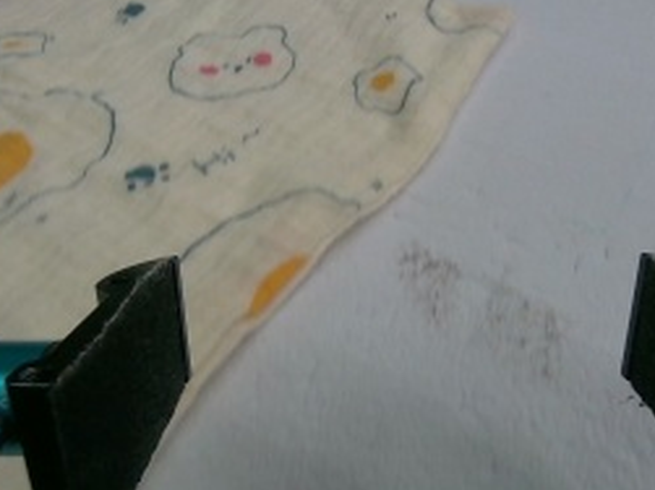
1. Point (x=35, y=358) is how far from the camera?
Close to 7.5 centimetres.
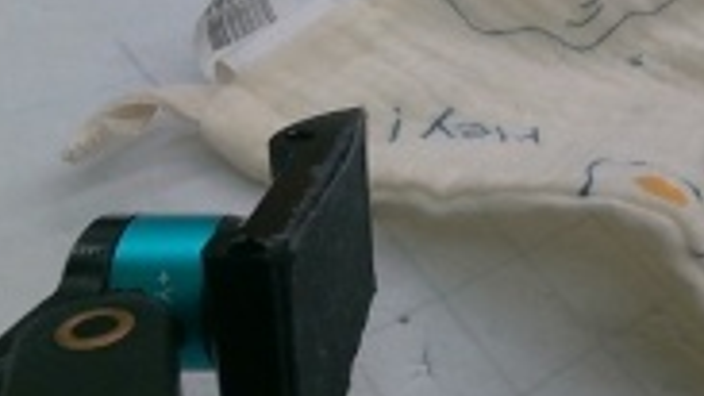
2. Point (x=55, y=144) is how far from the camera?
Close to 17.7 centimetres.
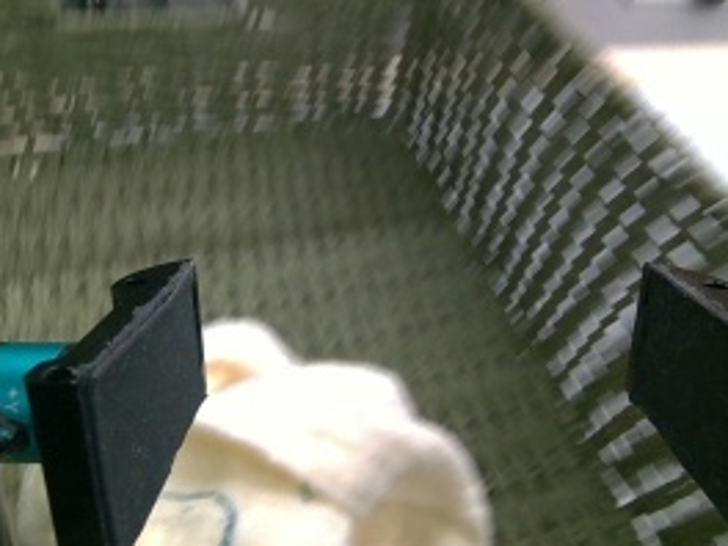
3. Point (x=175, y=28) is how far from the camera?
Close to 26.7 centimetres.
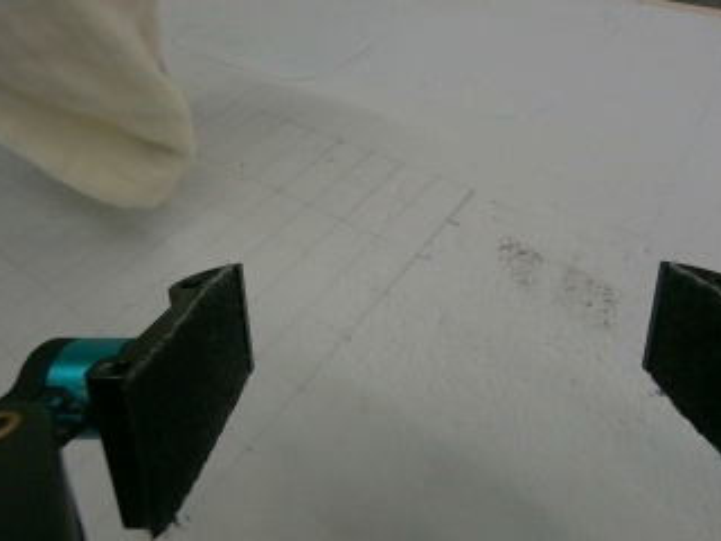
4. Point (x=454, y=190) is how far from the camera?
Close to 22.2 centimetres.
